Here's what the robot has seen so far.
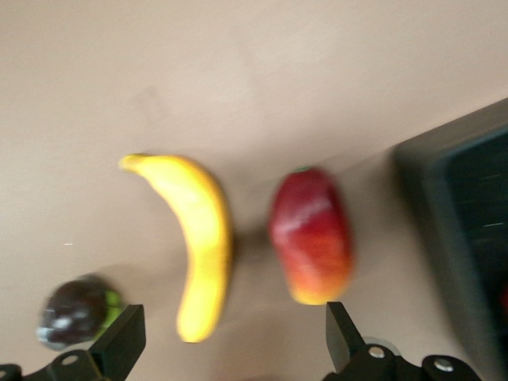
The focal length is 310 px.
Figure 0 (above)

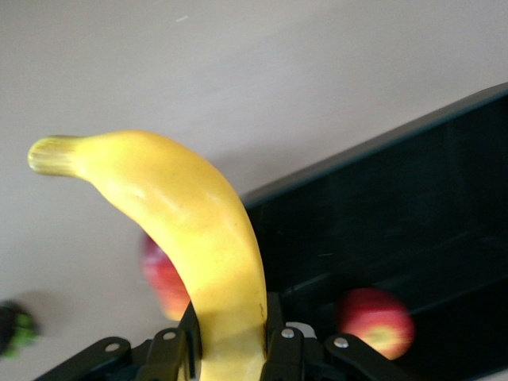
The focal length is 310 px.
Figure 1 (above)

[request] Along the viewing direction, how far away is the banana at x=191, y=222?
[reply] approximately 12cm
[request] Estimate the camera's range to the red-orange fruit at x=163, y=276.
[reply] approximately 30cm
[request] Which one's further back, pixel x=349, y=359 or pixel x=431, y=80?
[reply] pixel x=431, y=80
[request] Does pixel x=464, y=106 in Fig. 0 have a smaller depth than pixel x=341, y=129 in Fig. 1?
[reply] yes
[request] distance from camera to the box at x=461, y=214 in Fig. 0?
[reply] approximately 27cm
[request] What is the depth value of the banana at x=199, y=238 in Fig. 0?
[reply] approximately 26cm
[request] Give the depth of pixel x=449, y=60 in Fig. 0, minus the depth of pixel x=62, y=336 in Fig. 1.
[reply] -14cm
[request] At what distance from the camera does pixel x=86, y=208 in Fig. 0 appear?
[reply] approximately 29cm
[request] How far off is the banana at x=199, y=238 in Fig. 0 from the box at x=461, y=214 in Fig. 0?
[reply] approximately 23cm
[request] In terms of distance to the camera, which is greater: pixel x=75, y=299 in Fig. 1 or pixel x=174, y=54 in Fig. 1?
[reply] pixel x=75, y=299 in Fig. 1
